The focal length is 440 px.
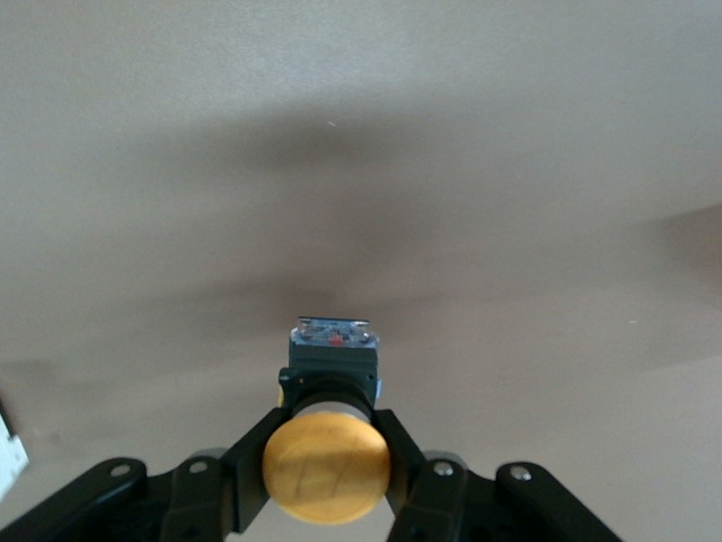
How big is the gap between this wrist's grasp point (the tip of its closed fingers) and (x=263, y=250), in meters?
0.119

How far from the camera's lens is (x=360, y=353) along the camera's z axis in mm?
172

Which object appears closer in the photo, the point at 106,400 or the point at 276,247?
the point at 276,247

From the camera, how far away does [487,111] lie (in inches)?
9.07

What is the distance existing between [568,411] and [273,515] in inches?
8.96

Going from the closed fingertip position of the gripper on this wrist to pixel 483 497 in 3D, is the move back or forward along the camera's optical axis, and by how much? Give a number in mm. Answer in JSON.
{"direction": "back", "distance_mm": 60}

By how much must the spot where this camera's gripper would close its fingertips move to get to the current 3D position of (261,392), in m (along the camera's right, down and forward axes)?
(-0.055, 0.017, 0.117)

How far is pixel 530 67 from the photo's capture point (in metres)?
0.224

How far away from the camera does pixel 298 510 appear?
12.7 centimetres

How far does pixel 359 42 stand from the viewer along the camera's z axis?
0.213 meters

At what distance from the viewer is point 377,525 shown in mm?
334

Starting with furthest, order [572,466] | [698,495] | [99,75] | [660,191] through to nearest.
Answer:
[698,495] → [572,466] → [660,191] → [99,75]

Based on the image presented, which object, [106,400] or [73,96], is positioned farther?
[106,400]

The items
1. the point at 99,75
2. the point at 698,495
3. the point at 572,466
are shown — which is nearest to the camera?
the point at 99,75

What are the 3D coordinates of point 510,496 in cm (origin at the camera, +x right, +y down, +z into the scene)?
(3.4, 5.2, 10.1)

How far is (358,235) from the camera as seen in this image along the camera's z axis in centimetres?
24.8

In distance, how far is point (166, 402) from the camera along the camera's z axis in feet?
0.908

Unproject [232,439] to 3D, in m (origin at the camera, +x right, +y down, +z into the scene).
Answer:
(-0.088, 0.112, 0.292)

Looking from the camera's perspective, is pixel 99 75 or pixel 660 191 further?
pixel 660 191

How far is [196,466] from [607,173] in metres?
0.252

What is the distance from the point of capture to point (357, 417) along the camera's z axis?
132 mm

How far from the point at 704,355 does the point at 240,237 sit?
12.69 inches

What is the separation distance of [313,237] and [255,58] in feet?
0.311

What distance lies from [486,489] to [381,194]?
167mm

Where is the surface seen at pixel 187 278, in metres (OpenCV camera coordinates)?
(-0.100, 0.003, 0.248)

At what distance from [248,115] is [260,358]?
142mm

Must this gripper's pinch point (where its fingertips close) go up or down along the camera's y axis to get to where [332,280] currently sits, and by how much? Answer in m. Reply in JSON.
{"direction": "up", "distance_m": 0.055}
